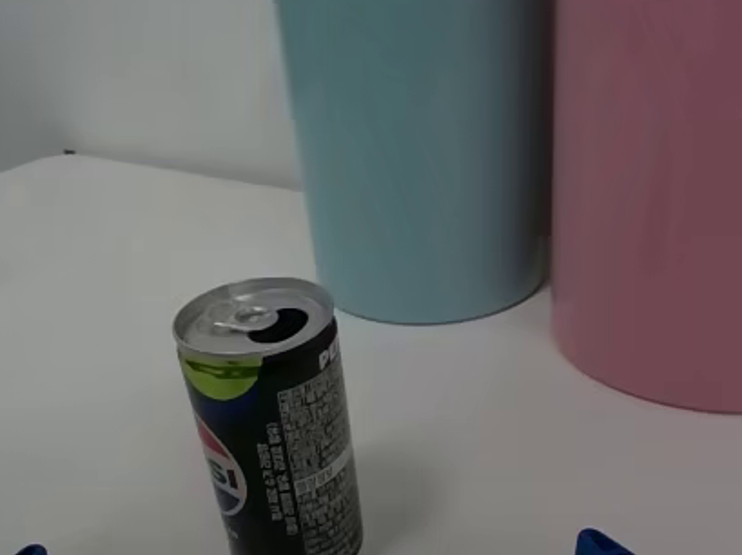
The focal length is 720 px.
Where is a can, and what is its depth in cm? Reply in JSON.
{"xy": [265, 381], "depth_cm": 21.2}
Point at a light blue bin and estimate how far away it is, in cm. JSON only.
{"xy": [419, 68], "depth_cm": 33.7}
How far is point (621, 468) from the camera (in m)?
0.291
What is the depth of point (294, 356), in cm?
21.2
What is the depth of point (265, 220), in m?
0.597
